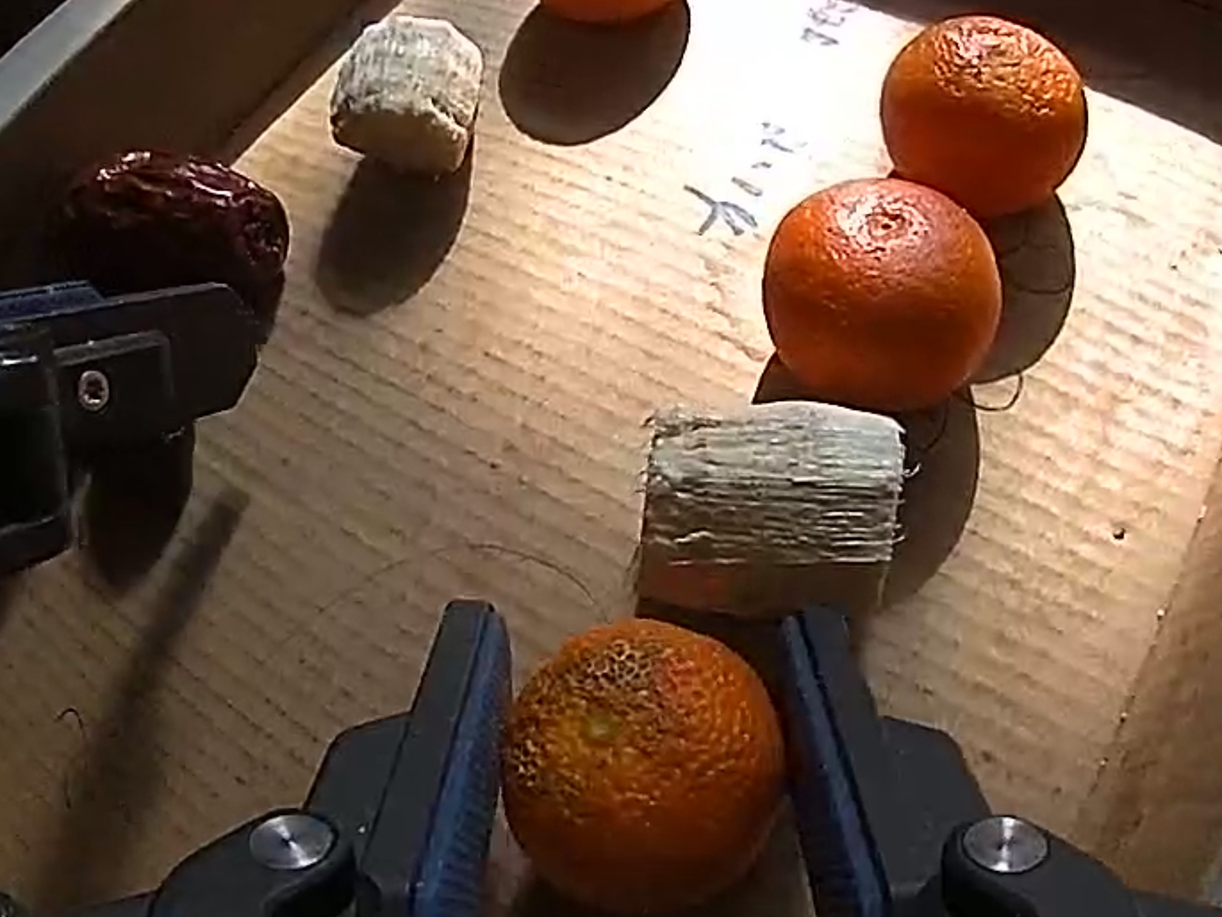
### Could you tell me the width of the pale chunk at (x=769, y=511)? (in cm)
3.0 centimeters.

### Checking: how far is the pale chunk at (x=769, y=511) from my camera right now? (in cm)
12.3 centimeters.

